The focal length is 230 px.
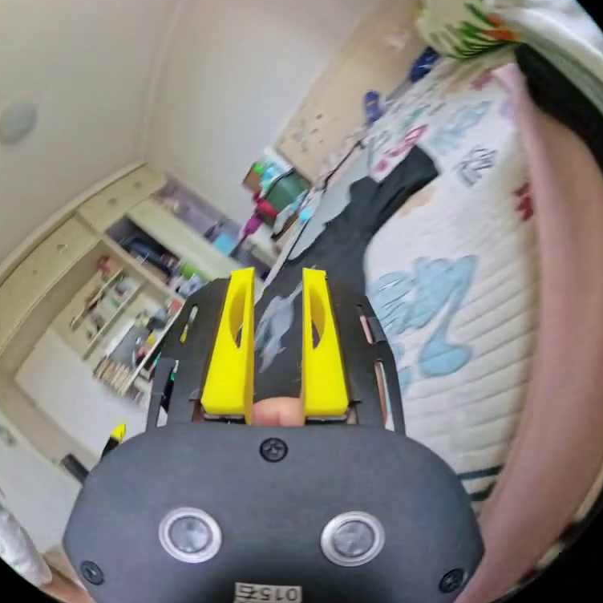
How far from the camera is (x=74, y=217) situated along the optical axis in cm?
314.8

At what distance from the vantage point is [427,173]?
1.581 feet

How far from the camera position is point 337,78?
7.455ft

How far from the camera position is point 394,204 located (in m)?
0.557

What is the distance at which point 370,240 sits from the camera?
595 mm

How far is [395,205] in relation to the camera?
1.815ft

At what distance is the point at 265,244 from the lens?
426.6cm
